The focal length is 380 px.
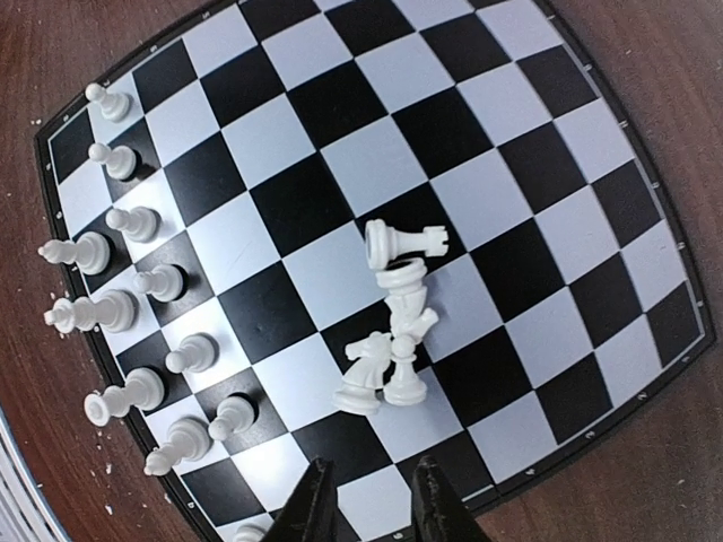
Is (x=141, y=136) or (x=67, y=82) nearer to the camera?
(x=141, y=136)

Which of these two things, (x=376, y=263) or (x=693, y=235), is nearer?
(x=376, y=263)

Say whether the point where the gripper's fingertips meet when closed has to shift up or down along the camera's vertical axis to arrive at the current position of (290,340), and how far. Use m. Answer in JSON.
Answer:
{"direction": "up", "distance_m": 0.026}

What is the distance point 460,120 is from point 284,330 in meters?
0.110

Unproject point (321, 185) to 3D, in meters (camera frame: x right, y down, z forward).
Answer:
(-0.018, -0.032, 0.147)

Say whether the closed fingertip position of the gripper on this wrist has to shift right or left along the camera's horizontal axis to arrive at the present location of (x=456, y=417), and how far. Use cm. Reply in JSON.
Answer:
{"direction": "right", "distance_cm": 3.4}

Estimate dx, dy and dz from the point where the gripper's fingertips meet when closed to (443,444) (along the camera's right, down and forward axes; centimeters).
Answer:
(2.9, 1.7, 5.1)

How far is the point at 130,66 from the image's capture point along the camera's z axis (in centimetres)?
15.4

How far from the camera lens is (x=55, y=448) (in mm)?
167

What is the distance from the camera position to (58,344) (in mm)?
168

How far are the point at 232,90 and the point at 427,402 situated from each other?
6.10 inches

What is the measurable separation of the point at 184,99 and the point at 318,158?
0.238ft

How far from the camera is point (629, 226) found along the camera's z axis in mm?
141

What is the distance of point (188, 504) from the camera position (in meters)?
0.146

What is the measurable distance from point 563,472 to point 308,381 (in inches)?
5.29

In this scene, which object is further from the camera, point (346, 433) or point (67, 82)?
point (67, 82)

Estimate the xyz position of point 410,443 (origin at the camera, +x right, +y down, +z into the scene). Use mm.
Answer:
(17, 71, 143)

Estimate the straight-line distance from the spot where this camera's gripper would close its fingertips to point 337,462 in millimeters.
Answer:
60

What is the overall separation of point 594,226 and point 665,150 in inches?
3.22

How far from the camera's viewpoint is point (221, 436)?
0.404ft

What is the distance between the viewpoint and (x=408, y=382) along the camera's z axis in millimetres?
132

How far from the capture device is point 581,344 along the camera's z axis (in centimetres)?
14.1

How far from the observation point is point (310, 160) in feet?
0.482

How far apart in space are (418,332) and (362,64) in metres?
0.112

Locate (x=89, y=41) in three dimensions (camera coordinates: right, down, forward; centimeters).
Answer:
(-18.0, -14.7, 17.3)
